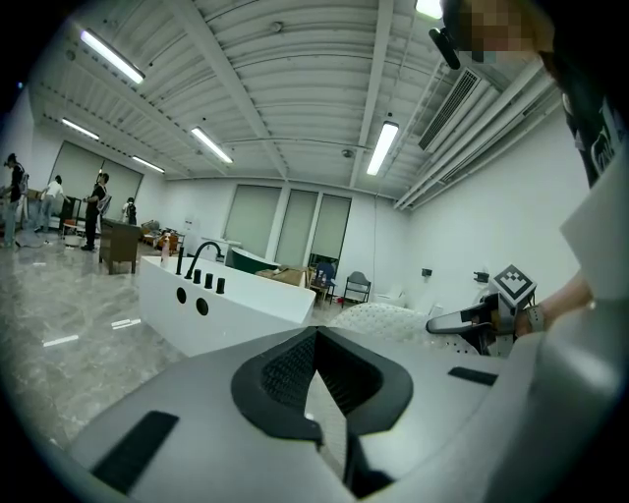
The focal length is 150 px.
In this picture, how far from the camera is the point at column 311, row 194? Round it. 13 ft
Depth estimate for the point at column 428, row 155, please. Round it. 6 ft
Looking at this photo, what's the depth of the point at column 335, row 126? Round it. 6 ft
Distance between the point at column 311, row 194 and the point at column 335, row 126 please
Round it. 7 ft
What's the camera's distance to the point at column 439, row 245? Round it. 7 ft
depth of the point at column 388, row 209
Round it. 12 ft
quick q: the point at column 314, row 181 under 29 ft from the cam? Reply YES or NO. YES
